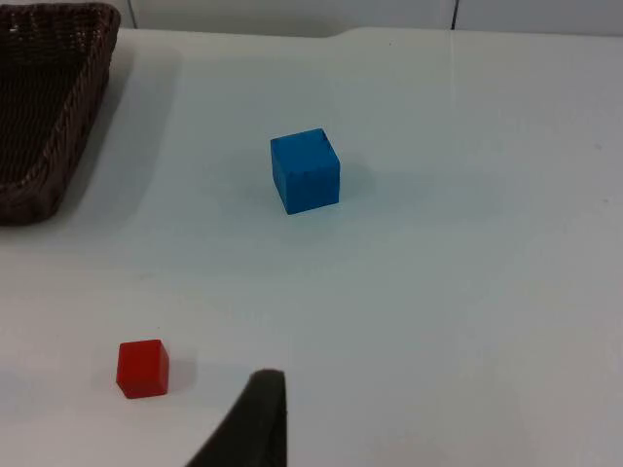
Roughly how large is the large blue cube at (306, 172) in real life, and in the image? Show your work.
True size ~ 6.8 cm
Opposite edges: (297, 133), (315, 207)
Size in the image = sqrt((315 - 297)**2 + (207 - 133)**2) = 76 px
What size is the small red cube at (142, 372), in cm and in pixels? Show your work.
True size ~ 3.8 cm
Opposite edges: (142, 341), (142, 396)
Size in the image = 396 - 341 = 55 px
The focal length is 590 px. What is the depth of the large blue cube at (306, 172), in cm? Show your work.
Distance from the camera = focal length * true size / size in the image = 590 * 6.8 / 76 = 52.8 cm
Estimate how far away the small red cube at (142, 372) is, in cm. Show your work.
Distance from the camera = focal length * true size / size in the image = 590 * 3.8 / 55 = 40.8 cm
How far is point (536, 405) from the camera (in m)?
0.409
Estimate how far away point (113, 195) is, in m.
0.553
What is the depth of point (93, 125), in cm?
62.0
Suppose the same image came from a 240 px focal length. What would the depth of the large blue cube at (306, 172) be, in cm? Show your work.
Distance from the camera = focal length * true size / size in the image = 240 * 6.8 / 76 = 21.5 cm
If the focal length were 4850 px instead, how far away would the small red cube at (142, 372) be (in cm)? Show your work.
Distance from the camera = focal length * true size / size in the image = 4850 * 3.8 / 55 = 335.1 cm
